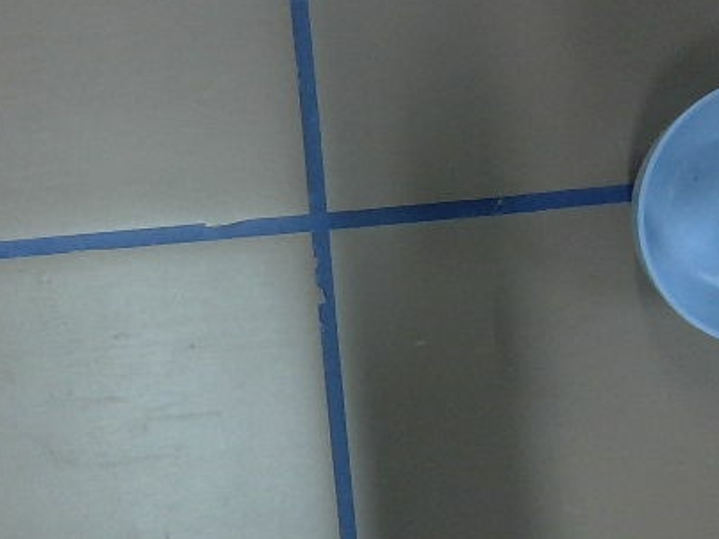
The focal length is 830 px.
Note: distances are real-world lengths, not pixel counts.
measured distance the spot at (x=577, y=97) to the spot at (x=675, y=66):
5.6 cm
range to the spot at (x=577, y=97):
46.5 cm
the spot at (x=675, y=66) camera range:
46.7 cm
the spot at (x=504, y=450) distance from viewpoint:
48.3 cm
